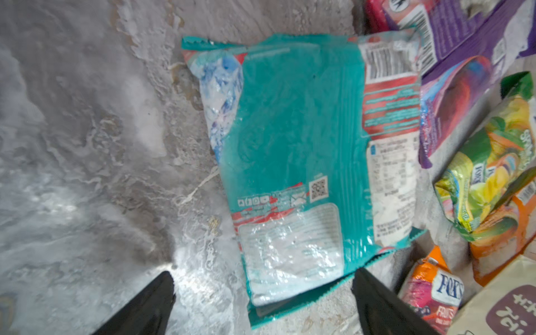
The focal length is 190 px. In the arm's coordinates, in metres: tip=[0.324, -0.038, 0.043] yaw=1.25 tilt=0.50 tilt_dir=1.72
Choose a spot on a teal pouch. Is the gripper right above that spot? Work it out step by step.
Teal pouch: at (289, 139)
Where the gripper would land: (255, 264)
Offset right in the picture: about 0.015 m
Offset up in the picture: about 0.064 m
Picture right, in the arm's axes = (cos(yaw), sin(yaw)) = (cos(1.25), sin(1.25)) = (0.315, 0.949)
Picture up, in the arm's axes = (-sin(yaw), cos(yaw)) = (-0.949, 0.315)
Move = offset right * picture right + offset up * picture up = 0.015 * (0.315, 0.949) + 0.064 * (-0.949, 0.315) = (-0.056, 0.034) m
Goal = tip + move = (0.324, -0.038) + (-0.056, 0.034) = (0.268, -0.004) m
Length of the move = sqrt((-0.056)^2 + 0.034^2) = 0.066 m
Lined up (within 0.02 m)? 0.066 >= 0.02, so no
